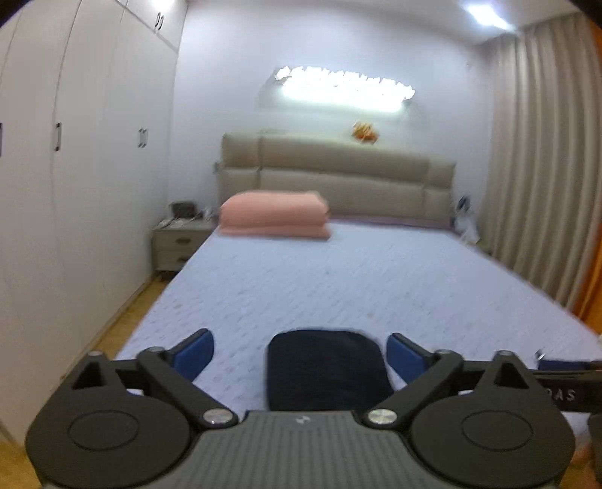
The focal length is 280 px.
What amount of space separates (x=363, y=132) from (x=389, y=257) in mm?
1223

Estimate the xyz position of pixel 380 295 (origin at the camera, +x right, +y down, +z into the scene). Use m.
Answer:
(0.265, 0.097, 0.944)

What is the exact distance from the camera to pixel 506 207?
1922mm

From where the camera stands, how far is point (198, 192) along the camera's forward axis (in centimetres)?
214.9

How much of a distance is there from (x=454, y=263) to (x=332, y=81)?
1.668 meters

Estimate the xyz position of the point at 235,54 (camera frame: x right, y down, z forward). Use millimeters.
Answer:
(-564, -1764, 1775)

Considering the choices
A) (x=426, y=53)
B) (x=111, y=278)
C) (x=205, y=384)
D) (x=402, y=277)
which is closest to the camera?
(x=205, y=384)

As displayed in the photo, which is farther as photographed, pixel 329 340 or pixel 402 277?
pixel 402 277

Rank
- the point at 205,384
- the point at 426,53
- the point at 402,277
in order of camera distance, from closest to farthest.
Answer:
the point at 205,384
the point at 402,277
the point at 426,53

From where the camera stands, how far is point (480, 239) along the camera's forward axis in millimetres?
2309

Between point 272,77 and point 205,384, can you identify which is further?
point 272,77

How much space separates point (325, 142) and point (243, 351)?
1783 mm

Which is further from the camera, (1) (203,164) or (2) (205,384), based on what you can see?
(1) (203,164)

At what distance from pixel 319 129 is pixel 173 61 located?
1.399 m

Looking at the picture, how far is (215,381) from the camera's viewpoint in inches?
20.21

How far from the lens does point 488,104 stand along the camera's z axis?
1951mm

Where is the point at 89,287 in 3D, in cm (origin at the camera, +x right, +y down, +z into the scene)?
(-109.0, 10.1, 112.3)

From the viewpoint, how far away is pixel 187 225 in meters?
1.942

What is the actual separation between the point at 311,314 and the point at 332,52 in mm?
2195

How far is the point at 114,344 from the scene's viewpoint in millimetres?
1258

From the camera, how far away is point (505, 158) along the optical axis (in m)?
1.888

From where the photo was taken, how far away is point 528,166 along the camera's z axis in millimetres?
1581

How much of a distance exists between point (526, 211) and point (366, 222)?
1382 mm
